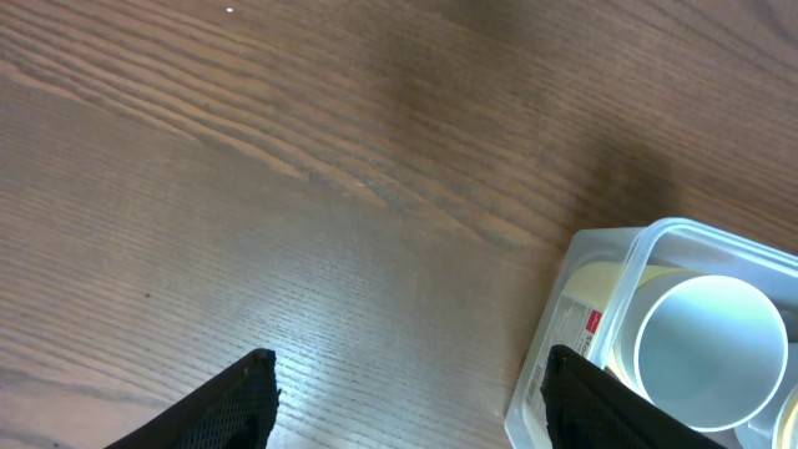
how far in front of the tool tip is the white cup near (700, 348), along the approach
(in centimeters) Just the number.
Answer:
10.7
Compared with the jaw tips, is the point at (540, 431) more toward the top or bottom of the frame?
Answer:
bottom
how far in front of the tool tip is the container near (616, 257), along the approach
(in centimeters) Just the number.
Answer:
12.3
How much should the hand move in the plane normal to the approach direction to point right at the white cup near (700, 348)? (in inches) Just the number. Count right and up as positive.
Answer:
[+6.8, -3.7]
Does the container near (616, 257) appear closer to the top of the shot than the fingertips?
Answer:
yes
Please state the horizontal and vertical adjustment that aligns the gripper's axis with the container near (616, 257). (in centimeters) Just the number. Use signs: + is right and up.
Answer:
[+12.0, -4.3]
